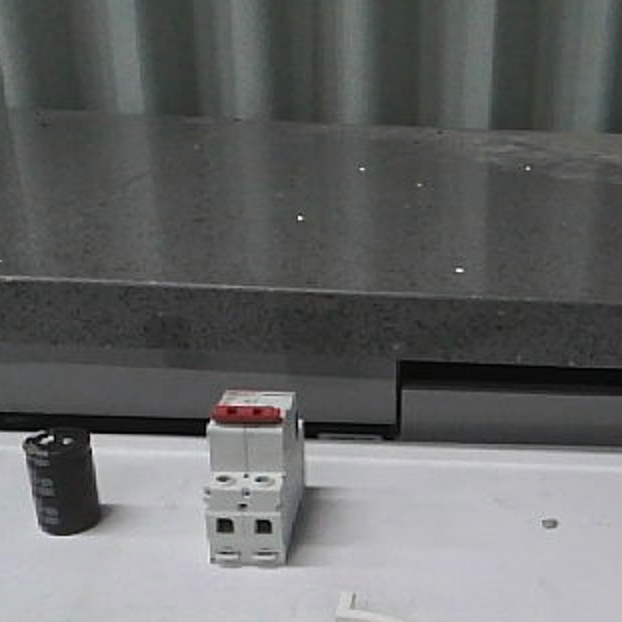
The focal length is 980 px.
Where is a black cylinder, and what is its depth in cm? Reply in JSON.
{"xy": [59, 453], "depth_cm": 47.1}
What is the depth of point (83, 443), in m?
0.482
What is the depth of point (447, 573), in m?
0.471
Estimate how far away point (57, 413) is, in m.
0.593
